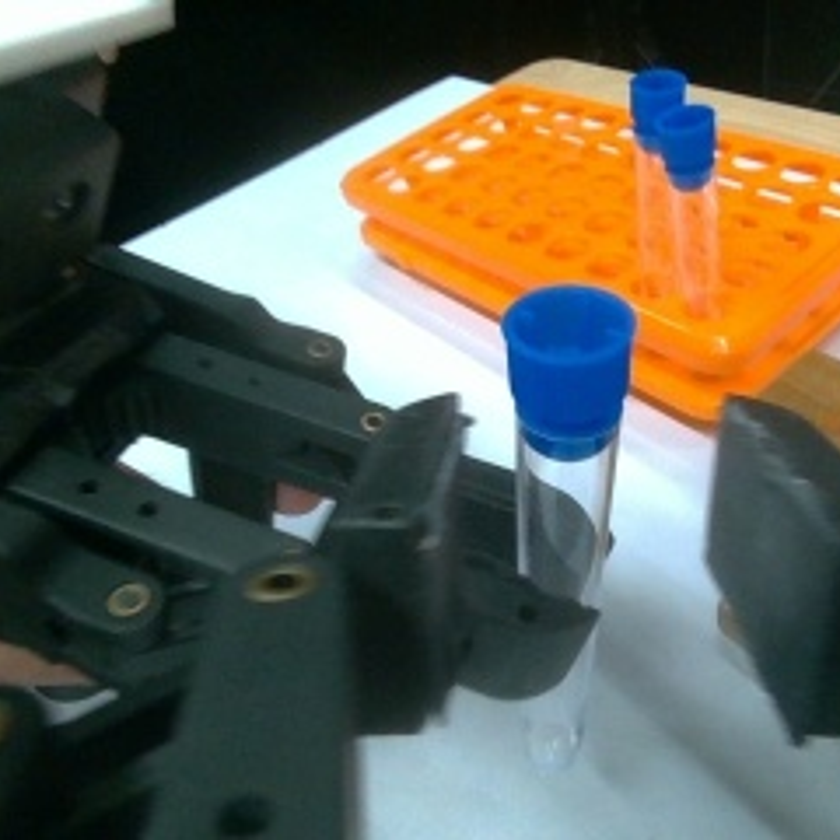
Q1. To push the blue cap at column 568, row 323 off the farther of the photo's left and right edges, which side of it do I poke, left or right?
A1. right

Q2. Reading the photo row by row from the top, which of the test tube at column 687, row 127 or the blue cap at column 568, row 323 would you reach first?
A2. the test tube

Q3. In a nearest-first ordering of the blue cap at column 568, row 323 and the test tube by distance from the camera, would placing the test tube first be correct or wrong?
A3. wrong

